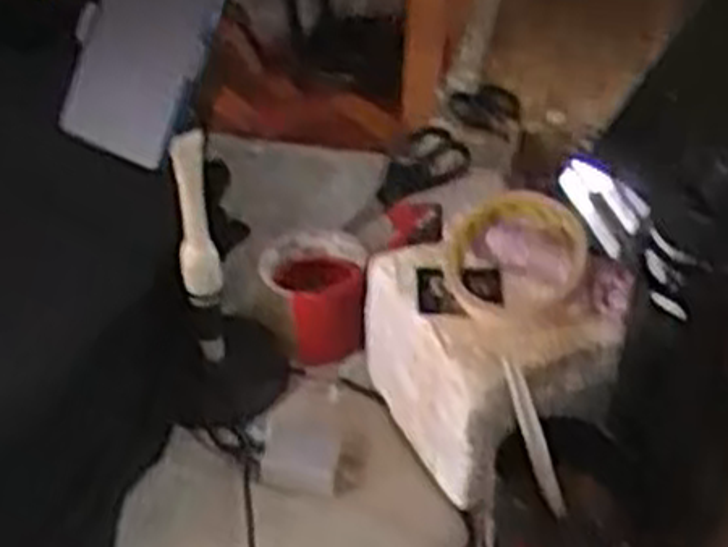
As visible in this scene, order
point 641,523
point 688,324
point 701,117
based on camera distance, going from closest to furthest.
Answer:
point 688,324
point 641,523
point 701,117

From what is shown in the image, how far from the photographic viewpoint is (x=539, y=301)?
2.630 ft

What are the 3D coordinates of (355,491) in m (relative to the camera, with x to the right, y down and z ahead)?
(-0.006, 0.147, 0.835)

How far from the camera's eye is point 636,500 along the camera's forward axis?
75.3 centimetres

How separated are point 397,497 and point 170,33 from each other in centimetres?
34.8

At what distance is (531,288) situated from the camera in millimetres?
806

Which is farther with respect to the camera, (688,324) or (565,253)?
(565,253)

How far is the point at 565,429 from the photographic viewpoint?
0.752m

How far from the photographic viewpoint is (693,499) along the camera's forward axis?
0.739m

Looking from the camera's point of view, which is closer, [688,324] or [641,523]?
[688,324]

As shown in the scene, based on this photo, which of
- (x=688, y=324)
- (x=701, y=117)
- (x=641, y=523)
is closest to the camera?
(x=688, y=324)

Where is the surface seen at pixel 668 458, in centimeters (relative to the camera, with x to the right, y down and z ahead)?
(17.7, 10.7, 73.1)

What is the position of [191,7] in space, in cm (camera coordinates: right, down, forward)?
(-9.7, -15.0, 68.7)

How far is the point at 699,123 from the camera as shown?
0.964 meters

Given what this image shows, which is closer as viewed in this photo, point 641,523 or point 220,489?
point 641,523

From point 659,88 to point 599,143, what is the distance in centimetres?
16.4

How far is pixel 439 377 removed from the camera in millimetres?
777

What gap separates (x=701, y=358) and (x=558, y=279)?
4.85 inches

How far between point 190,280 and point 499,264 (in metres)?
0.211

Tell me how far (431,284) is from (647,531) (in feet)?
0.676

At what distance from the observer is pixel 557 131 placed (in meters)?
1.239

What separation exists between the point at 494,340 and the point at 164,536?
0.820 ft

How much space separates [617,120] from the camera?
103.8 centimetres
